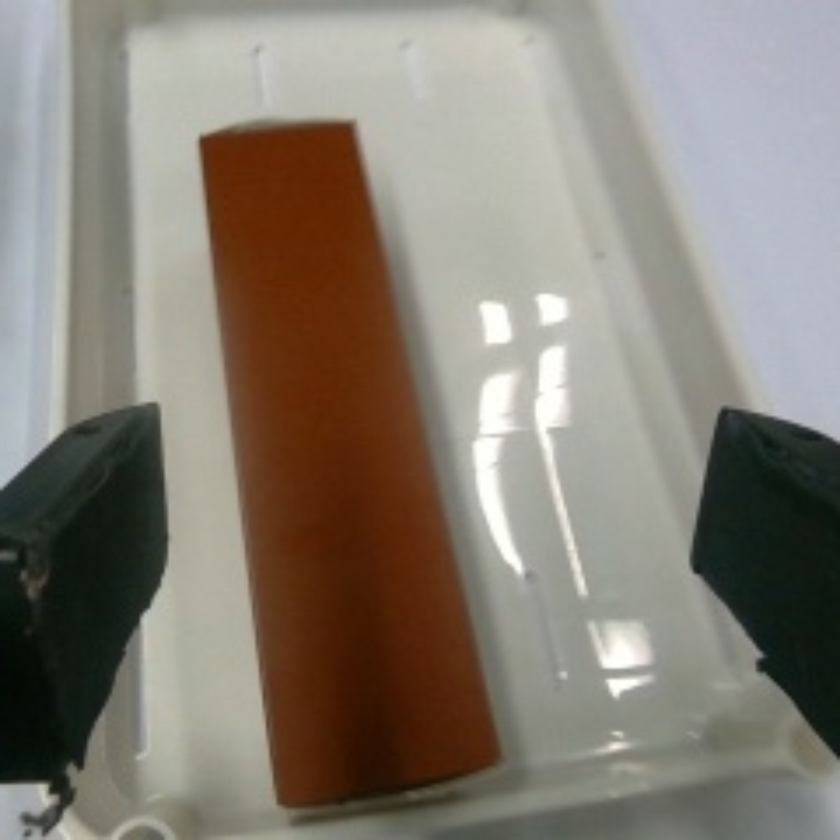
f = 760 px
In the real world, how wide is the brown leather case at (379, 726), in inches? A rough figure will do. approximately 2 in
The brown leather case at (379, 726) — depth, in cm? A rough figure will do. approximately 16 cm
